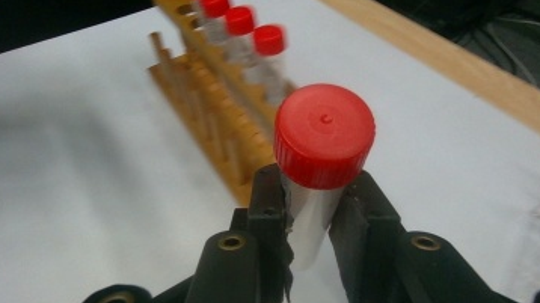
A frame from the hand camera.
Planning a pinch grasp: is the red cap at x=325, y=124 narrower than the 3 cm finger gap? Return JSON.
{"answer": true}
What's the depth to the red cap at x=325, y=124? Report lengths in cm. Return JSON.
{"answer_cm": 5.5}
